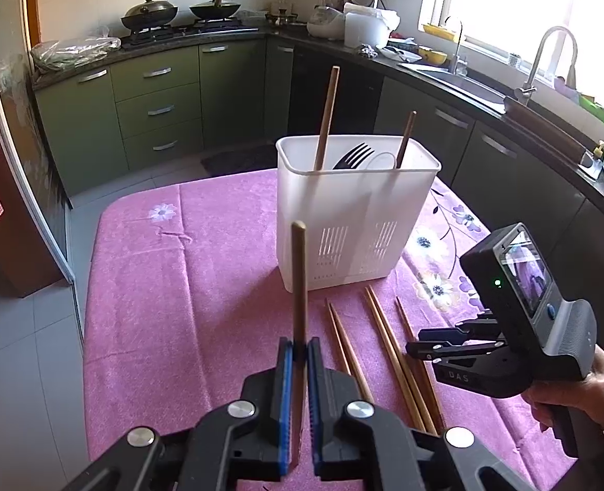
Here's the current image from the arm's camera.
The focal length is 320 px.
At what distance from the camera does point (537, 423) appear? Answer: 24.2 cm.
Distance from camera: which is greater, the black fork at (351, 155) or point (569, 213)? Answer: Point (569, 213).
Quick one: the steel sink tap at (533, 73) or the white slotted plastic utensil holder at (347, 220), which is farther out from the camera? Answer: The steel sink tap.
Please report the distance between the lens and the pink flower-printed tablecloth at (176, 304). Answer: 32.5 cm.
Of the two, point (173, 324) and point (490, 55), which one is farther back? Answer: Point (490, 55).
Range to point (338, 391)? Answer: 8.7 cm.
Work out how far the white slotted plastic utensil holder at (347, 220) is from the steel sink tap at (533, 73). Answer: 121.6 cm.
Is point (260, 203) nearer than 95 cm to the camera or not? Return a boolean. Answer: True
